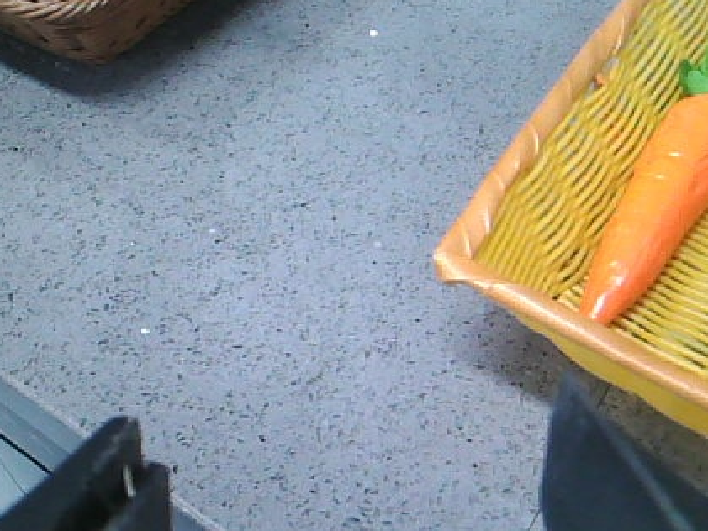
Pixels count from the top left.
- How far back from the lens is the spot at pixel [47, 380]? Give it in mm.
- 346 millimetres
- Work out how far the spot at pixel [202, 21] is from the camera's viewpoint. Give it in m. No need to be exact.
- 0.51 metres
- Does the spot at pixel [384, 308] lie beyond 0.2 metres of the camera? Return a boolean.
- True
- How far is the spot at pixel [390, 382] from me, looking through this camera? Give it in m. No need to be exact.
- 0.34 metres
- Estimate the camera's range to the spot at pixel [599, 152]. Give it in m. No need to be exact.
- 0.37 metres
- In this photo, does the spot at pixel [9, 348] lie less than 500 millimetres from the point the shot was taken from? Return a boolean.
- True
